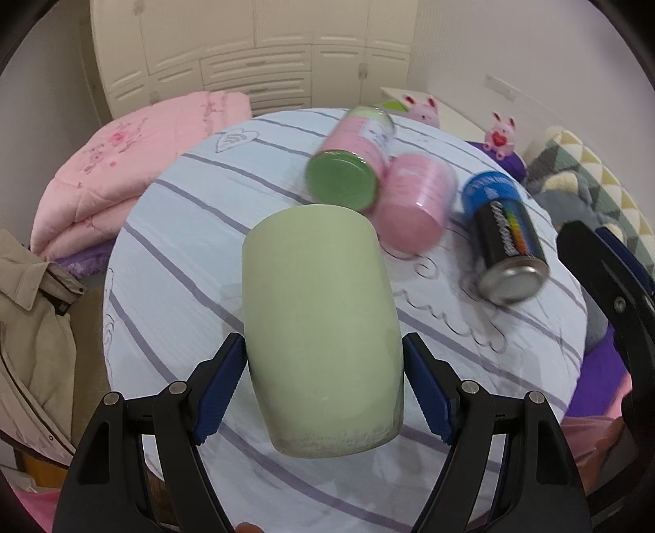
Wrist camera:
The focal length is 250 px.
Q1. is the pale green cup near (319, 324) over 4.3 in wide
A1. Nope

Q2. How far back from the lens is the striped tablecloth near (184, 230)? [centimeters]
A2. 21.1 cm

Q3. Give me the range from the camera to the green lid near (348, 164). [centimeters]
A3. 18.7 cm

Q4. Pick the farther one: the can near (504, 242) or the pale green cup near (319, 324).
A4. The can

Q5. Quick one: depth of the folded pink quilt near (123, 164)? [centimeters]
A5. 57.4 cm

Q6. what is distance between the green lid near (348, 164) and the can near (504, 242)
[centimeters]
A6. 13.4 cm

